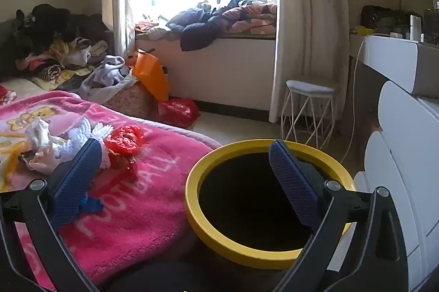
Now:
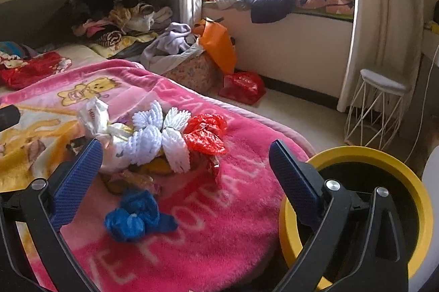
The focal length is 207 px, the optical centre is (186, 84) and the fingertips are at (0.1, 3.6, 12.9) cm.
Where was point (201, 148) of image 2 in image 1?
[118, 148]
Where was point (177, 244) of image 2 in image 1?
[105, 221]
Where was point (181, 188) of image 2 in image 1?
[108, 182]
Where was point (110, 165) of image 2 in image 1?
[51, 165]
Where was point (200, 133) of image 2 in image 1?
[118, 139]
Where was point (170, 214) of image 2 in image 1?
[98, 198]
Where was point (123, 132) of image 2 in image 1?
[60, 141]
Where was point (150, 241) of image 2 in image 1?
[84, 219]
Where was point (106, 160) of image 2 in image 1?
[47, 162]
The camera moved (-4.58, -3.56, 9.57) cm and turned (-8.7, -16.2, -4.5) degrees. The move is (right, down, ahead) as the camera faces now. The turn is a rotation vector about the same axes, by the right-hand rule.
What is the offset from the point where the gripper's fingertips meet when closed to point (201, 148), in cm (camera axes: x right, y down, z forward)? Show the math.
Match in image 1: (118, 148)
Lens distortion: small
Without the rotation = (118, 148) rotated by (8.7, 16.2, 4.5) degrees = (177, 110)
Disparity in y = 110 - 148 = -38 px
Pixels from centre = 110 - 84 = 26 px
Depth = (focal length × move down - pixels from centre × move ahead) / disparity = (207 × (-3.56) - 26 × 9.57) / (-38) = (-736.92 - 248.82) / (-38) = -985.74 / (-38) = 25.9 cm
Right of the camera ≈ 2.0 cm
Down from the camera ≈ 8.3 cm
Offset = (right, down, depth) - fingertips = (2.0, 8.3, 25.9) - (0.1, 3.6, 12.9) = (1.9, 4.7, 13.0) cm
Between the fingers? no
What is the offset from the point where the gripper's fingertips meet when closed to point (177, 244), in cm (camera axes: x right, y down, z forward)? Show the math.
Match in image 1: (105, 221)
Lens distortion: too large to triangulate
Depth by eye ≈ 18.5 cm
Right of the camera ≈ -1.0 cm
Down from the camera ≈ 18.5 cm
Offset = (right, down, depth) - fingertips = (-1.0, 18.5, 18.5) - (0.1, 3.6, 12.9) = (-1.1, 14.9, 5.6) cm
Between the fingers? no
